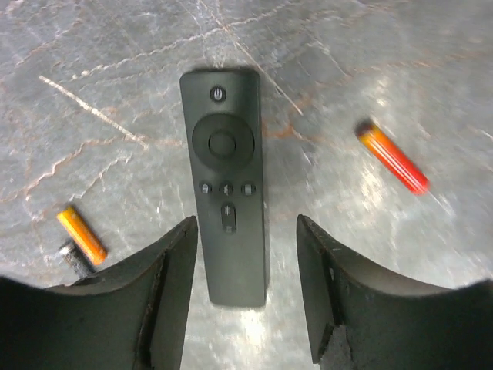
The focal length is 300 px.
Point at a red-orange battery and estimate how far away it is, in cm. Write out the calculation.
Location: (392, 157)
Opposite edges: (358, 123), (427, 191)
Span in the image = √((427 - 358)² + (191 - 123)²) = 97 px
Real span ≈ 4.9 cm
Depth = focal length · real span / span in the image = 300 · 4.9 / 97 = 15.2 cm
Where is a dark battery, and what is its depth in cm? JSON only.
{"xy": [73, 257], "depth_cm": 21.5}
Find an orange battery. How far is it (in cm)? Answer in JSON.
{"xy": [82, 234], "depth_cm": 20.2}
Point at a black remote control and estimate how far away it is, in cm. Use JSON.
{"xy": [226, 185], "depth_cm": 16.2}
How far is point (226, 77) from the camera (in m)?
0.139
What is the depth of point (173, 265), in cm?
10.0
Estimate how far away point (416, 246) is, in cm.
17.6
